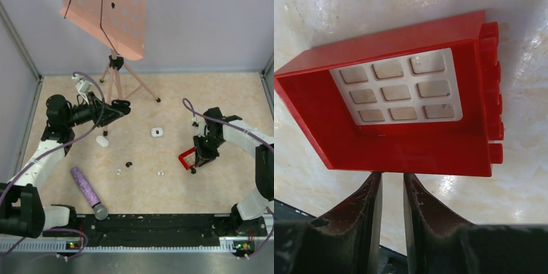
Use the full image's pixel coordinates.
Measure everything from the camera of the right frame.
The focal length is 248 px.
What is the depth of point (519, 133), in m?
0.132
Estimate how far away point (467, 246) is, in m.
0.032
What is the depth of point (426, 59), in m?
0.115
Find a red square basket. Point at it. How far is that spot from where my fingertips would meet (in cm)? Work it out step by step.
Where the fingertips would meet: pixel (393, 172), depth: about 14.9 cm
Red square basket: pixel (409, 151), depth: about 13.7 cm
Ahead = object depth - fingertip depth = 13.7 - 14.9 = -1.2 cm
Right of the fingertips: about 0.9 cm
Down from the fingertips: about -1.3 cm
Total distance = sqrt(ahead^2 + right^2 + down^2) = sqrt((-1.2)^2 + 0.9^2 + (-1.3)^2) = 2.0 cm
